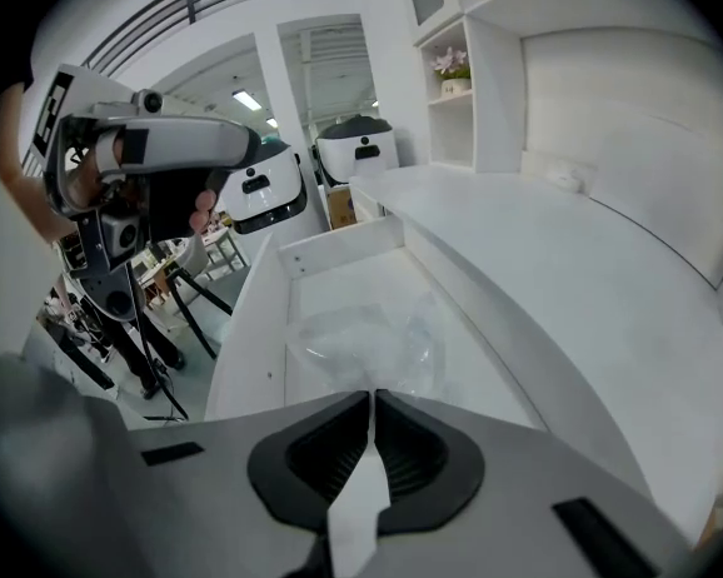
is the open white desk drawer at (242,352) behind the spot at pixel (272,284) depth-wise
No

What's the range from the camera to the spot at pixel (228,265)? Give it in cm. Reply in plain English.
From the lens, the spot at pixel (228,265) is about 236 centimeters away.

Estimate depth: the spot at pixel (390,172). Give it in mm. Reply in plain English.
The distance from the camera to the spot at pixel (390,172) is 645 millimeters.

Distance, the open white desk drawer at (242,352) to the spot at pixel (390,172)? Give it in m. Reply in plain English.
distance from the open white desk drawer at (242,352) to the spot at pixel (390,172) is roughly 0.73 meters

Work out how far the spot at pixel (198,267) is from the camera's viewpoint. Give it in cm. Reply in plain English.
The range from the camera to the spot at pixel (198,267) is 100 centimeters.

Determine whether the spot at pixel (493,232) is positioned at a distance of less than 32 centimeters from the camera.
Yes

